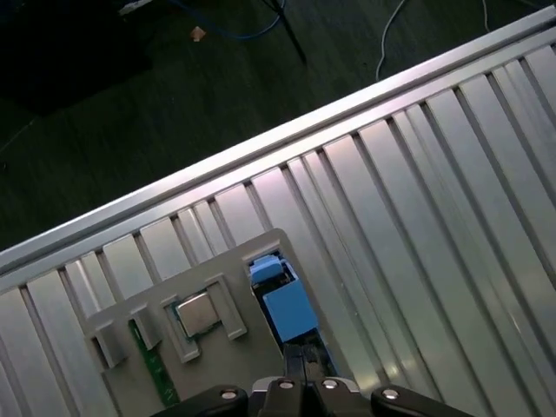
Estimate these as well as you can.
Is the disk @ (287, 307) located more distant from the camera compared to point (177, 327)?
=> no
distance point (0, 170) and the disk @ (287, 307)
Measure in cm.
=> Looks like 136.1 centimetres.
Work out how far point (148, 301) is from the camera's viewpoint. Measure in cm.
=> Maybe 32.0 centimetres.
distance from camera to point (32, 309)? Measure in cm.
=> That's 32.6 centimetres.
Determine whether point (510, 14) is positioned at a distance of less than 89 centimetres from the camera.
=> no
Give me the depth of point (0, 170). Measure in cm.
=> Close to 114.3 centimetres.
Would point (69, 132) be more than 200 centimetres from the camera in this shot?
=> no
